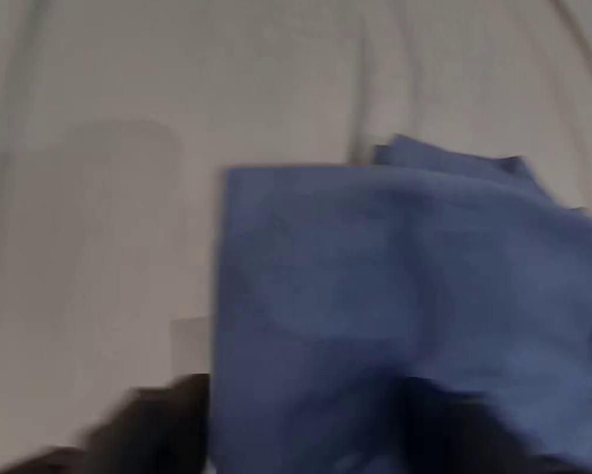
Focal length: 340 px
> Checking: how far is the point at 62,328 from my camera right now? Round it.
13 cm
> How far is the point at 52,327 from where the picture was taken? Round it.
13 cm
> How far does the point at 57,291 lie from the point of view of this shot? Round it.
13 cm
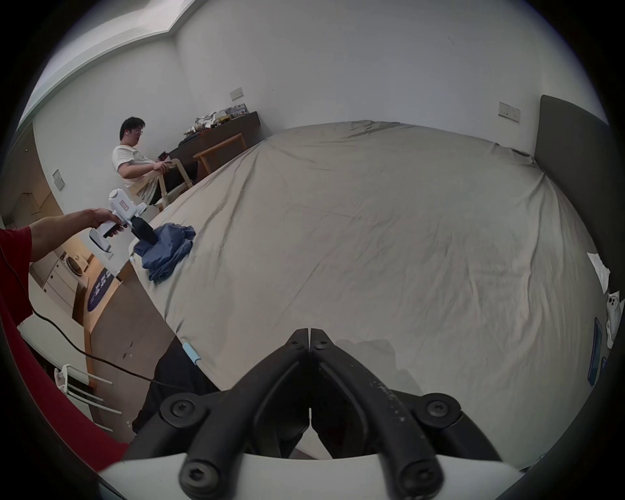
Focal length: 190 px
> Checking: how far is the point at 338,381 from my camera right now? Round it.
6 cm
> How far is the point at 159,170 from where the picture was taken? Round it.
100 cm
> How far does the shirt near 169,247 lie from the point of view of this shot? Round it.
39 cm
